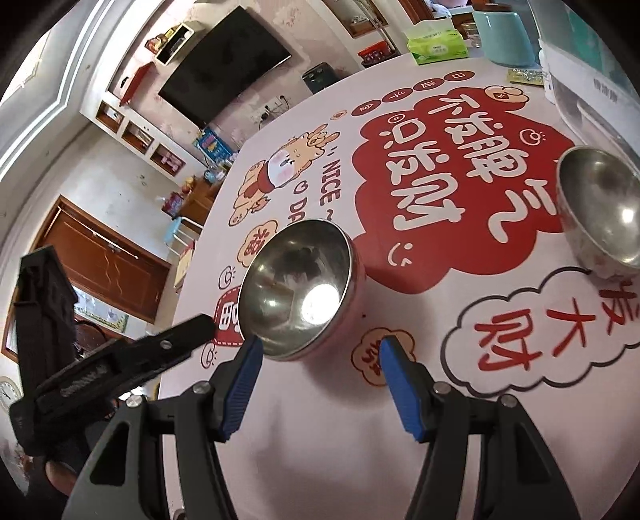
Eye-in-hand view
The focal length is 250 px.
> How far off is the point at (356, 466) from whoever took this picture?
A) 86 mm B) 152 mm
B) 152 mm
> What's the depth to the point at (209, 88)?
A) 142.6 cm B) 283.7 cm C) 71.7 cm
A) 142.6 cm
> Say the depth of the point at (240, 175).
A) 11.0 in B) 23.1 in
B) 23.1 in
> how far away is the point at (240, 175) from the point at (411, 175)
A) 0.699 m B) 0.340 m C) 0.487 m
C) 0.487 m
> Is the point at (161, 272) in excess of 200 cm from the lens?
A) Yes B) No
A) Yes
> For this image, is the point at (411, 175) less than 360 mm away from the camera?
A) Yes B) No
A) Yes
